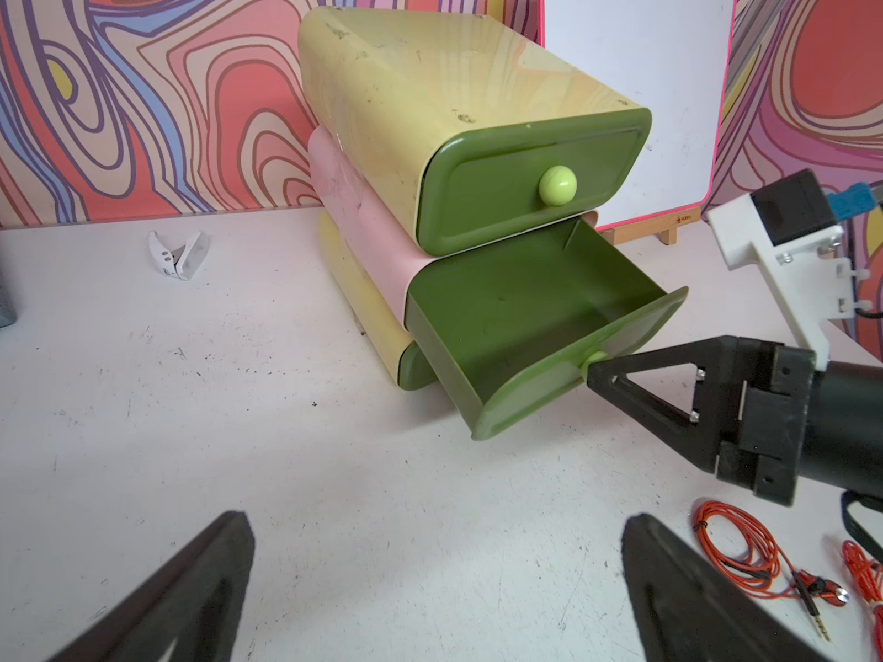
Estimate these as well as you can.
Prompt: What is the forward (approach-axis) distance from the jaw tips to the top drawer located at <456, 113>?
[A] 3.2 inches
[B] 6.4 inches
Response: B

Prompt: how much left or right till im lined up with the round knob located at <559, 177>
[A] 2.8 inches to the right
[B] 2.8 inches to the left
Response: A

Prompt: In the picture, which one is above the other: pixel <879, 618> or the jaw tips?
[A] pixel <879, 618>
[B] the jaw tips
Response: B

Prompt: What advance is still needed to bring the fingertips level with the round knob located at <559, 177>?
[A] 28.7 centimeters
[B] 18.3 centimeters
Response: B

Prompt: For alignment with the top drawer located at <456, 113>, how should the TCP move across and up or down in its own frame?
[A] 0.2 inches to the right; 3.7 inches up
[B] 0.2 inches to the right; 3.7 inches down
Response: A

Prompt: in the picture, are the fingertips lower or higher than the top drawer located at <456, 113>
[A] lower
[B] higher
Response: A

